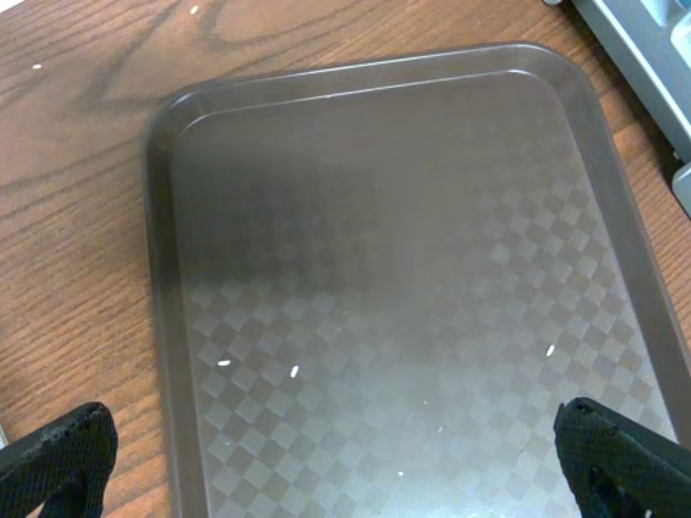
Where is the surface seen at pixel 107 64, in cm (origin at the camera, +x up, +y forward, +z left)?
(13.7, 32.3, 16.7)

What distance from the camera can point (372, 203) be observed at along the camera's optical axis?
302 millimetres

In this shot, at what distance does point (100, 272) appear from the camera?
286 millimetres

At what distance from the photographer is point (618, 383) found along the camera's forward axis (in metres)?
0.283

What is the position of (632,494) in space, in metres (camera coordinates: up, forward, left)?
(-0.038, 0.075, -0.046)

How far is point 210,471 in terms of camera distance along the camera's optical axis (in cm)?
25.8

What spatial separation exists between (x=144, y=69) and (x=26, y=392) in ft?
0.729

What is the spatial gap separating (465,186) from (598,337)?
4.92 inches

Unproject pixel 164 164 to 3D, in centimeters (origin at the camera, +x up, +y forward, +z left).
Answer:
(6.2, 30.3, 11.8)

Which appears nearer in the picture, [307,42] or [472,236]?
[472,236]

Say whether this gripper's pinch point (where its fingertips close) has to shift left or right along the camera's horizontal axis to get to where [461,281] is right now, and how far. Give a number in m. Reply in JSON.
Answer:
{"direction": "right", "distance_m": 0.075}

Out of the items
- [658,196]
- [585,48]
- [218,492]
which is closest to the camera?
[218,492]

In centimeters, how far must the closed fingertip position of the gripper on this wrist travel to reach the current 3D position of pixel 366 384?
18.4

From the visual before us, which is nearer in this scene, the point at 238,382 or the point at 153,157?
the point at 238,382

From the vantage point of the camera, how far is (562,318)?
0.954ft

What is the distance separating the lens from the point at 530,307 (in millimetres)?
291

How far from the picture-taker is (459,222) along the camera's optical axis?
0.992 ft

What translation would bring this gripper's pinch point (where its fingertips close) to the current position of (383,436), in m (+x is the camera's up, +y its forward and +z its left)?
(-0.068, 0.172, -0.024)

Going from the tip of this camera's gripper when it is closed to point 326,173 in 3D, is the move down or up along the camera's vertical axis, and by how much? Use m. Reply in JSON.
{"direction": "up", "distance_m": 0.090}

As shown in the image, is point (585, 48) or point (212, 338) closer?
point (212, 338)

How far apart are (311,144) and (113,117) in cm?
13.7

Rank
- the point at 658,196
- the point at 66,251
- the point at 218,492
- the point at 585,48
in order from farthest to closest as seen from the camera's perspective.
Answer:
1. the point at 585,48
2. the point at 658,196
3. the point at 66,251
4. the point at 218,492

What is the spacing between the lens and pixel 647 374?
28.6 centimetres

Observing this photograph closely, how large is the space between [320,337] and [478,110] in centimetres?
19.0

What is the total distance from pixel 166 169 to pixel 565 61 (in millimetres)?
288

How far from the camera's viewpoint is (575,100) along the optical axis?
331mm
